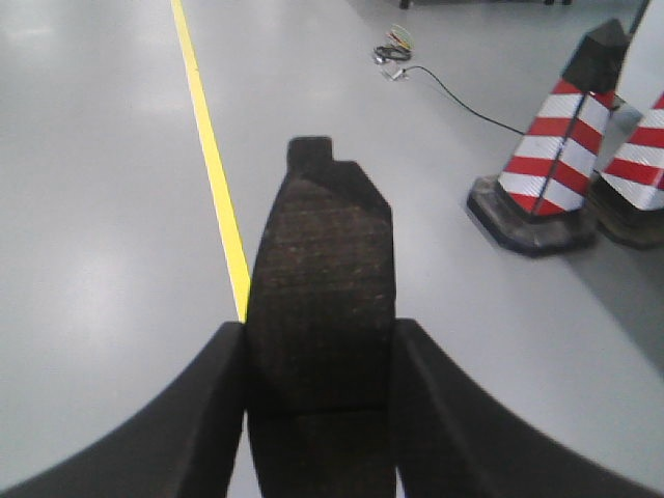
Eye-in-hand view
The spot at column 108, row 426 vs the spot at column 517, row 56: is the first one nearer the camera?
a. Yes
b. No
a
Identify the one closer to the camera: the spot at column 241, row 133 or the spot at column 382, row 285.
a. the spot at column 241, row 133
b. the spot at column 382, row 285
b
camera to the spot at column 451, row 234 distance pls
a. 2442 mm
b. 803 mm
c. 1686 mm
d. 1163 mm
c
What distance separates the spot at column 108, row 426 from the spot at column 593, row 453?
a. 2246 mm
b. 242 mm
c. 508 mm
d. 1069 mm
d
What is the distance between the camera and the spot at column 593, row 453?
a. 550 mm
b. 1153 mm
b
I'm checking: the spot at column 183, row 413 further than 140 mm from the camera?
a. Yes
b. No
b
